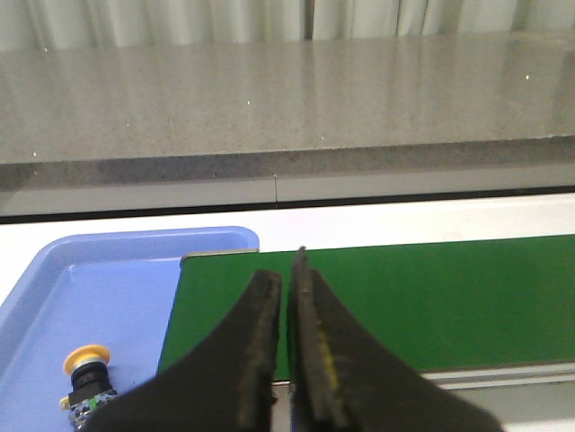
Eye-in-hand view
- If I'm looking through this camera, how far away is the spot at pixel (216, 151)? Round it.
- 59cm.
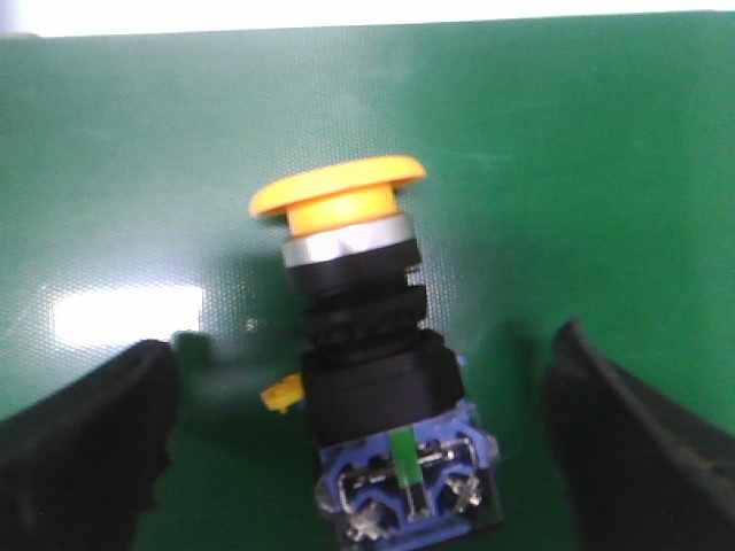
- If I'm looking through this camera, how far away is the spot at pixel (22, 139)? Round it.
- 13cm.
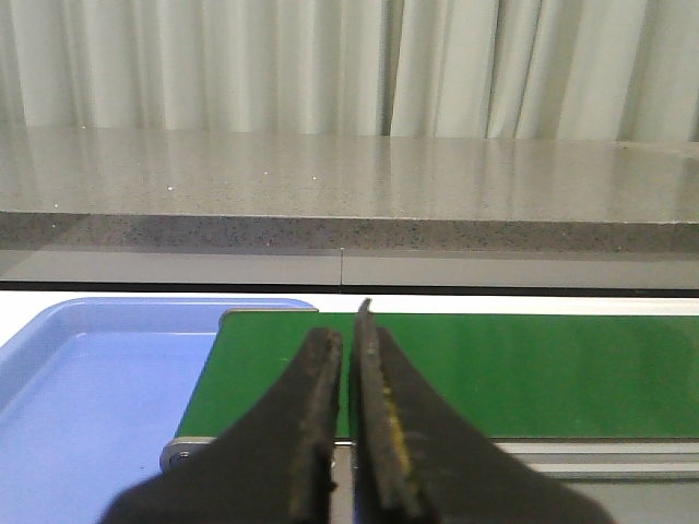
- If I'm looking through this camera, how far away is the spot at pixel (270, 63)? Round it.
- 110cm.
